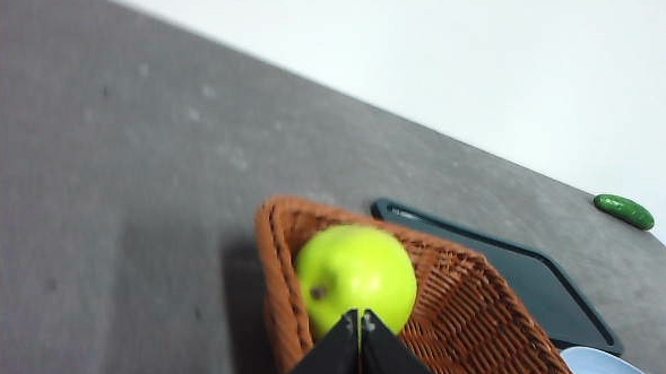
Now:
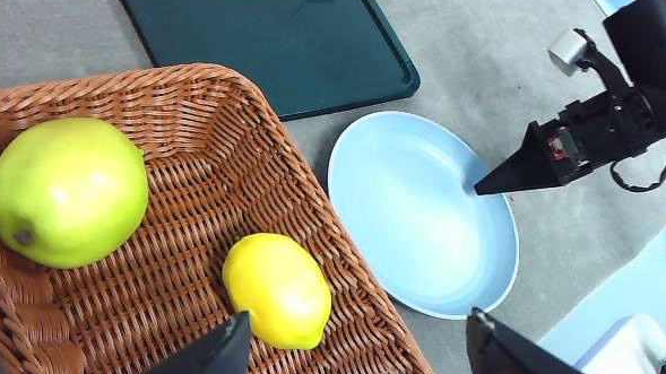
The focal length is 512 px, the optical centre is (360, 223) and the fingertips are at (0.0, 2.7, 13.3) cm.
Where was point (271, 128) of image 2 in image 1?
[513, 301]
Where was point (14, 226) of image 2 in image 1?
[316, 280]
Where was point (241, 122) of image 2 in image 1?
[479, 298]
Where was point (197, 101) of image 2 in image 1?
[444, 270]
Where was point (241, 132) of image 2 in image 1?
[477, 308]
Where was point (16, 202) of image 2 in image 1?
[330, 256]
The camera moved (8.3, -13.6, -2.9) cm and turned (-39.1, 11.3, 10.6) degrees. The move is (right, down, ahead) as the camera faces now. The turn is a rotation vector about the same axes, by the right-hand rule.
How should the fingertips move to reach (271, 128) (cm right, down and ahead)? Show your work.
Same point in image 1: (513, 301)
Lens distortion: small
With the camera's turn undone = (513, 301) rotated by (39.1, -11.3, -10.6) degrees = (397, -98)
Disparity in y = -98 - 128 = -226 px
Pixels from centre = -98 - 223 = -321 px
Depth = (focal length * move down - pixels from centre * move ahead) / disparity = (512 * (-13.6) - (-321) * (-2.9)) / (-226) = (-6963.2 - 930.9) / (-226) = -7894.1 / (-226) = 34.9 cm
Right of the camera = (x - centre x) * depth / focal length = (271 - 360) * 34.9 / 512 = -6.1 cm
Down from the camera = (y - centre y) * depth / focal length = (128 - 223) * 34.9 / 512 = -6.5 cm
Offset = (right, down, depth) - fingertips = (-6.1, -6.5, 34.9) - (0.0, 2.7, 13.3) = (-6.1, -9.2, 21.6) cm
Is that point where the fingertips would close? no
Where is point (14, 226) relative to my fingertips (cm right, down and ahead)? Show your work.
Same point in image 1: (316, 280)
Lens distortion: small
With the camera's turn undone = (316, 280) rotated by (39.1, -11.3, -10.6) degrees = (165, -90)
Disparity in y = -90 - 226 = -316 px
Pixels from centre = -90 - 223 = -313 px
Depth = (focal length * move down - pixels from centre * move ahead) / disparity = (512 * (-13.6) - (-313) * (-2.9)) / (-316) = (-6963.2 - 907.7) / (-316) = -7870.9 / (-316) = 24.9 cm
Right of the camera = (x - centre x) * depth / focal length = (14 - 360) * 24.9 / 512 = -16.8 cm
Down from the camera = (y - centre y) * depth / focal length = (226 - 223) * 24.9 / 512 = 0.1 cm
Offset = (right, down, depth) - fingertips = (-16.8, 0.1, 24.9) - (0.0, 2.7, 13.3) = (-16.8, -2.6, 11.6) cm
Is that point where the fingertips would close? no
